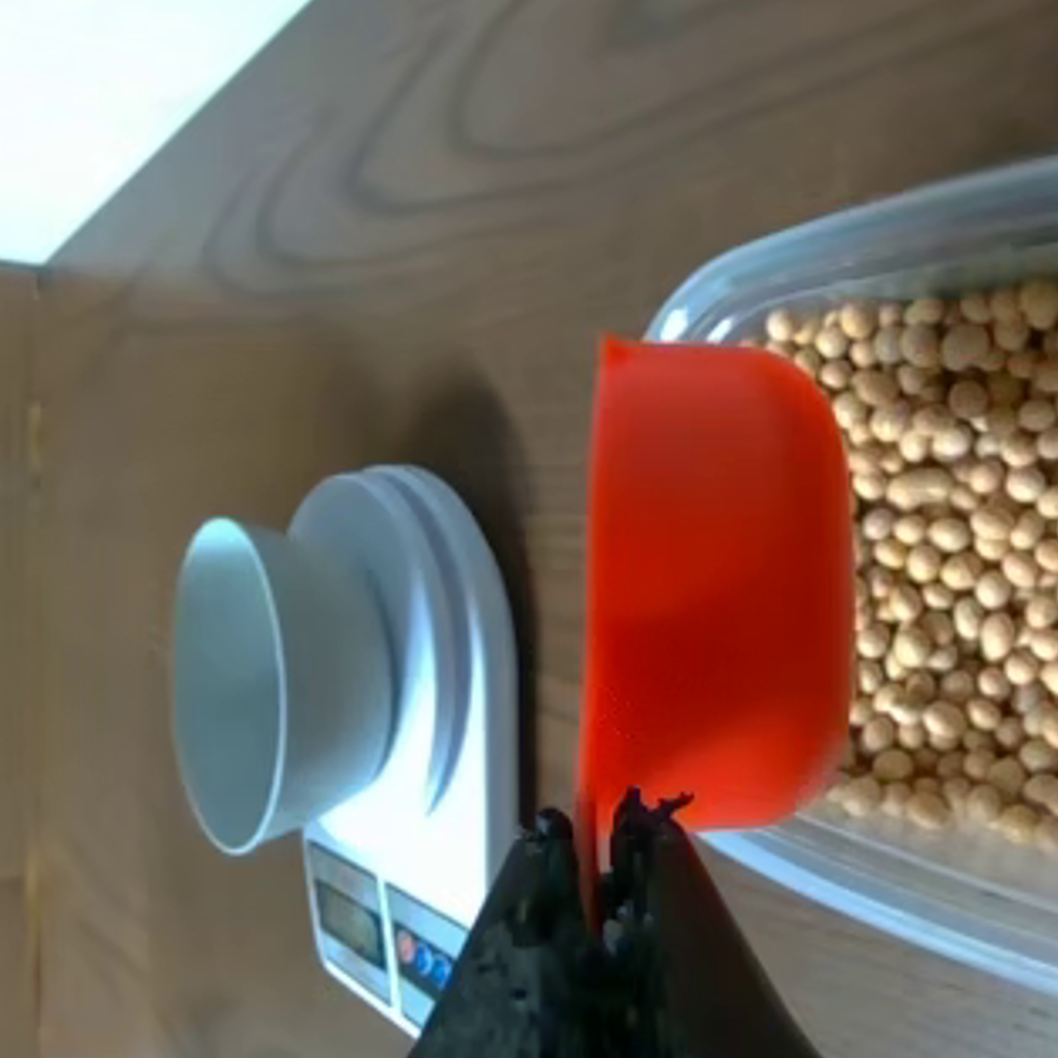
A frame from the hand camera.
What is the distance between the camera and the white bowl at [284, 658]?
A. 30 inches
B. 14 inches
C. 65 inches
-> B
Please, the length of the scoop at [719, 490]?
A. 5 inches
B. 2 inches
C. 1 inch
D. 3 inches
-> B
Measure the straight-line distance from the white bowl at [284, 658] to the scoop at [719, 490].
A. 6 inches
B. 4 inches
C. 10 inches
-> C
